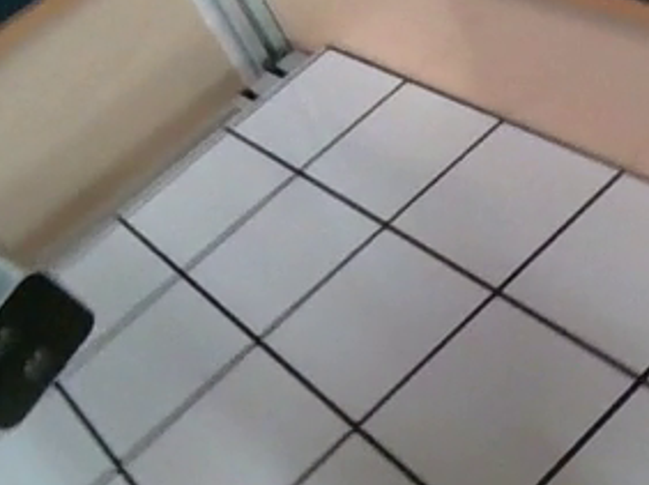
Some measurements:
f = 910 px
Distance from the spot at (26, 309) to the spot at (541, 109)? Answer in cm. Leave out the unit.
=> 34.0
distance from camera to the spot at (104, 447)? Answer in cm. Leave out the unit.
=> 51.8
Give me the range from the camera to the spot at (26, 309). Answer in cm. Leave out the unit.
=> 25.3
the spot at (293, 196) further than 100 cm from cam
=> no
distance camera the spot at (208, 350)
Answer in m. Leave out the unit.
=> 0.536
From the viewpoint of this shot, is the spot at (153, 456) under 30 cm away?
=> no
